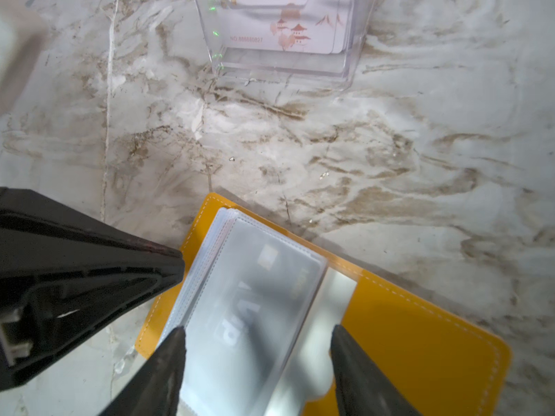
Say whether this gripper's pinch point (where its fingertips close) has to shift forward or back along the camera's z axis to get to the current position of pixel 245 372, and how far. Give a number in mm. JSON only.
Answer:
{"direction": "forward", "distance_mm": 21}

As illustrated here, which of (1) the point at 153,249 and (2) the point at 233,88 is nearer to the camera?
(1) the point at 153,249

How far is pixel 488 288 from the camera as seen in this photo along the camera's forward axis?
4.50 inches

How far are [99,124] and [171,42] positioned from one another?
97mm

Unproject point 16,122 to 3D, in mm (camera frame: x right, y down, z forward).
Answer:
(-291, -89, 235)

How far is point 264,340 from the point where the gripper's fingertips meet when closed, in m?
0.025

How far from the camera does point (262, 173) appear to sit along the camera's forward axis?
15.3 centimetres

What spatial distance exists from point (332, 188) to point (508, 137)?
0.088 metres

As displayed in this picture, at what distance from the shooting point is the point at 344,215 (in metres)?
0.135

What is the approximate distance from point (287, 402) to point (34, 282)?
114mm

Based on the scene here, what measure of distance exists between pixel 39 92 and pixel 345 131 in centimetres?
32.9

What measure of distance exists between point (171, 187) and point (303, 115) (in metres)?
0.105

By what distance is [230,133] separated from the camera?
0.544 ft

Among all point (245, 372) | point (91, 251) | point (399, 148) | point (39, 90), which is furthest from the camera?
point (39, 90)

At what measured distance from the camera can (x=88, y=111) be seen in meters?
0.209

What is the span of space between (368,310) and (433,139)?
9.4 centimetres

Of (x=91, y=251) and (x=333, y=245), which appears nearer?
(x=91, y=251)

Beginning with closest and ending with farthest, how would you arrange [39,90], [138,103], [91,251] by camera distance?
[91,251] → [138,103] → [39,90]

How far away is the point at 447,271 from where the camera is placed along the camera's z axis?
11.9 centimetres

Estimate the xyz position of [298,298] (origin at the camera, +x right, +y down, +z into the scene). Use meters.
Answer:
(0.010, 0.042, 0.117)

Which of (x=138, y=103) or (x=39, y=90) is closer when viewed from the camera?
(x=138, y=103)

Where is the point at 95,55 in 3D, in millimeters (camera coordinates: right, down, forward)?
(-191, -149, 227)

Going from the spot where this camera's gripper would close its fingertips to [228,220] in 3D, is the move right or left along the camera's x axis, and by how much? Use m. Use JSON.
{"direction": "left", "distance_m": 0.020}

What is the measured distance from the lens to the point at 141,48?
21.3 cm

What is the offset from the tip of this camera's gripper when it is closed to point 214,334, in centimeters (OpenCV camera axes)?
(-2.5, 1.3, 2.8)

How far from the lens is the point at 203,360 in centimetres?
12.1

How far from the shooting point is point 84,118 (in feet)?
0.685
